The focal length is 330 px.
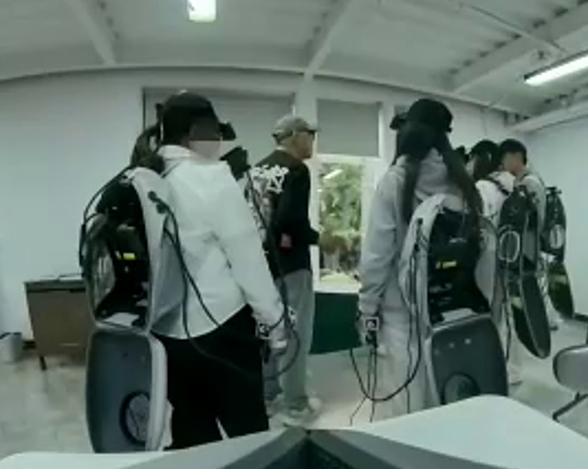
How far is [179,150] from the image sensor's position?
0.928 m

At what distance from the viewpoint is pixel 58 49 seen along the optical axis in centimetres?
253.2

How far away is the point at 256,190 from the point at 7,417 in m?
2.048

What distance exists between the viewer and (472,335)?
3.382ft

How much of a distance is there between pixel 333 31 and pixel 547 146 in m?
3.140

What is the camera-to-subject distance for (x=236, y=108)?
3.268 metres

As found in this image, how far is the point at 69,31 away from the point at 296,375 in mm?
3207

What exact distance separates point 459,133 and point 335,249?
2.043 meters

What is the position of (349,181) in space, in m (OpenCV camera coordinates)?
(0.606, -0.590, 3.658)

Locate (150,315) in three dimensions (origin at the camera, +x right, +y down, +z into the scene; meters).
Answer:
(-0.361, 0.200, 0.785)

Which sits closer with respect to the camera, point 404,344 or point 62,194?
point 404,344

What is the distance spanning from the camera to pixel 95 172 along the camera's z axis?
9.277 feet

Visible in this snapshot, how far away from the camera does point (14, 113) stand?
2565 millimetres

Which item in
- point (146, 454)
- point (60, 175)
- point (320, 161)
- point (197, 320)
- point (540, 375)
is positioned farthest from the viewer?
point (320, 161)

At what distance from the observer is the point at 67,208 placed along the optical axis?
2738 millimetres

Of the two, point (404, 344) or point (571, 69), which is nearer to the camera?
point (404, 344)

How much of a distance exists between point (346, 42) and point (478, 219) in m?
2.592

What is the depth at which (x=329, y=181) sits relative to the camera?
359.9 centimetres

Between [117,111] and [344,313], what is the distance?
279.3cm

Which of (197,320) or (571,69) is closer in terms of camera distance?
(197,320)

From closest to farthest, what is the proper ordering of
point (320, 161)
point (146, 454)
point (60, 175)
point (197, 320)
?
point (146, 454) → point (197, 320) → point (60, 175) → point (320, 161)

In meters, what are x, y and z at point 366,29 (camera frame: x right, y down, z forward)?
(0.618, -1.800, 2.678)

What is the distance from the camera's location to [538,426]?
27.44 inches
